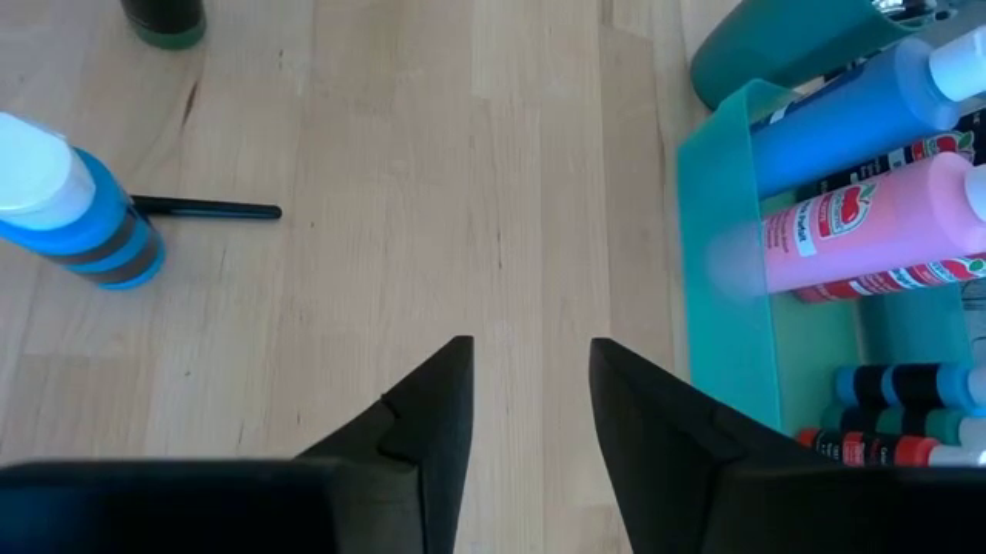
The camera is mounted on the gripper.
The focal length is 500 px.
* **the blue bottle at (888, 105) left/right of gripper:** Right
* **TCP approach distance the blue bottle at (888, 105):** 0.16 metres
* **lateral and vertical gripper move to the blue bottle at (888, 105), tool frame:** Right 0.18 metres, up 0.05 metres
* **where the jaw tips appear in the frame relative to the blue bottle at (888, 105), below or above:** Below
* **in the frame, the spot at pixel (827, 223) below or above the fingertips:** Above
